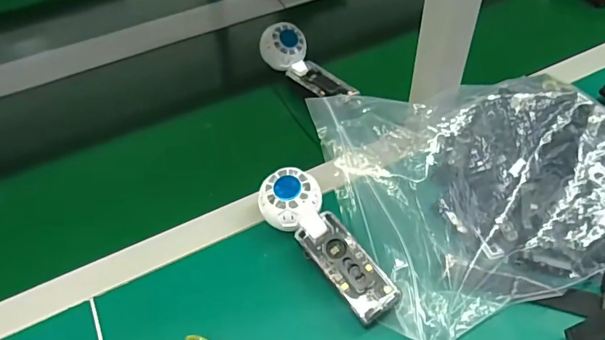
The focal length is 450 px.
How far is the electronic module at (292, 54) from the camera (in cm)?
61.5
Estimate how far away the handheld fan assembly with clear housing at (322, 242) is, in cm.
43.6
